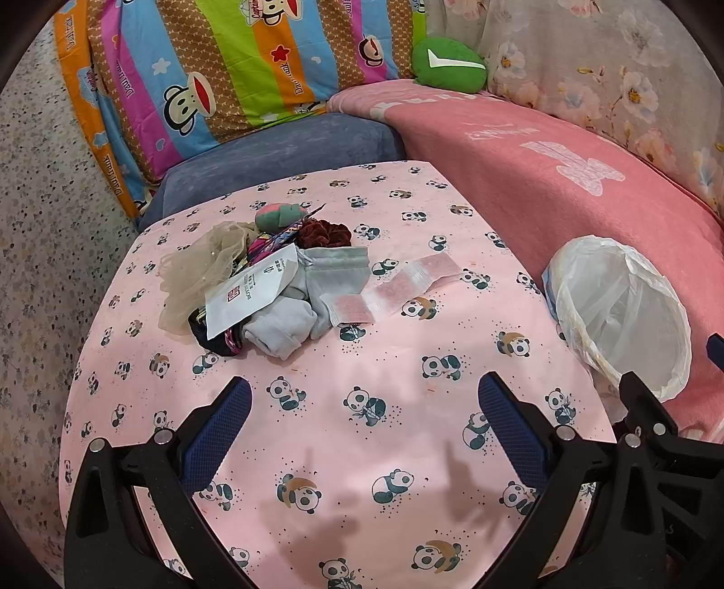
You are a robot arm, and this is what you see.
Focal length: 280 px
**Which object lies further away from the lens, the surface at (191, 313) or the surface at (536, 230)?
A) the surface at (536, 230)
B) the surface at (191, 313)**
A) the surface at (536, 230)

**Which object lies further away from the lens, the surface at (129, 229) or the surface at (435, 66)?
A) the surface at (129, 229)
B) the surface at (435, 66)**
B) the surface at (435, 66)

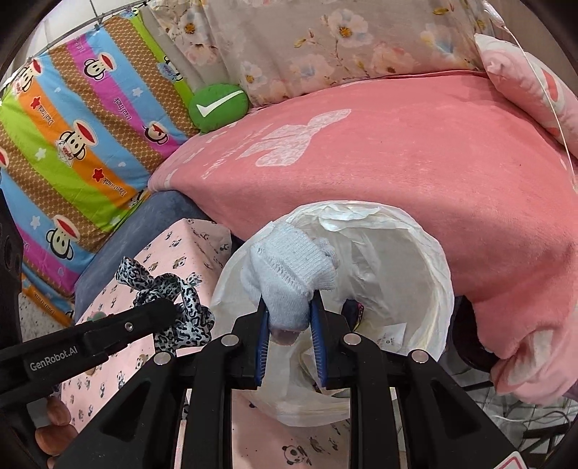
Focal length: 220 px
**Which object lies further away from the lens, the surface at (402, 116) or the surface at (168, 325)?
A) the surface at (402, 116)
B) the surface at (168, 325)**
A) the surface at (402, 116)

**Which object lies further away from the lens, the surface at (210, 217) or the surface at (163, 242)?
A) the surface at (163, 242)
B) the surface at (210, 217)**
B) the surface at (210, 217)

